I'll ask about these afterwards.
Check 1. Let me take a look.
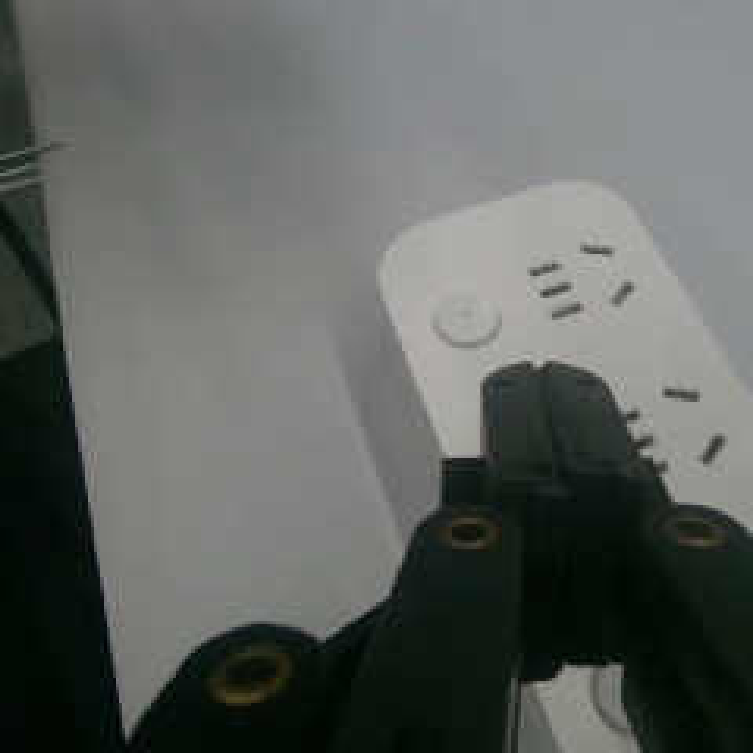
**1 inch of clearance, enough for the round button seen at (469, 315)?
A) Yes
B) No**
A

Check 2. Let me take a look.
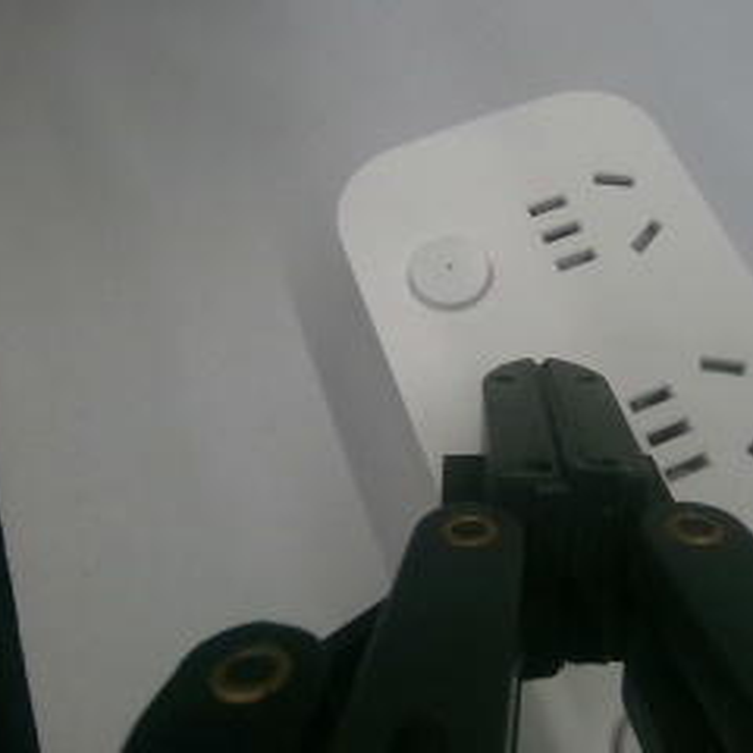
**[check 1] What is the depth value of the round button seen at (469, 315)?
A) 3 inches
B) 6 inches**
B

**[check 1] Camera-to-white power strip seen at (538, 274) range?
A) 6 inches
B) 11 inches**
A

